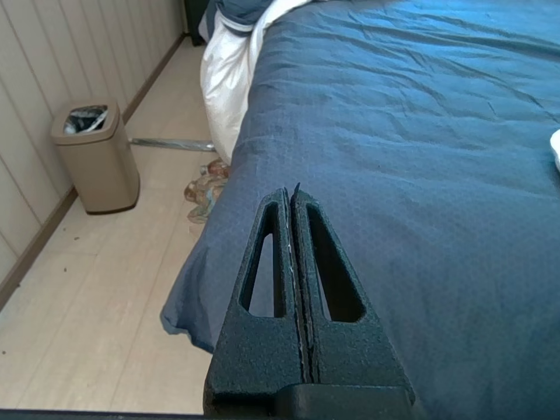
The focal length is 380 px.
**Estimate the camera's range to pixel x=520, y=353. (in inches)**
13.3

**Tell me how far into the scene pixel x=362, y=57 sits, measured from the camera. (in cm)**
61.2

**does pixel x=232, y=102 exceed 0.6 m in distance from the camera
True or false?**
True

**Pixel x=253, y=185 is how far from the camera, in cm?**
40.0

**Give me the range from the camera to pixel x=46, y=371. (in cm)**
78.2

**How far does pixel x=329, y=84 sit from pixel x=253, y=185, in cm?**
23.4

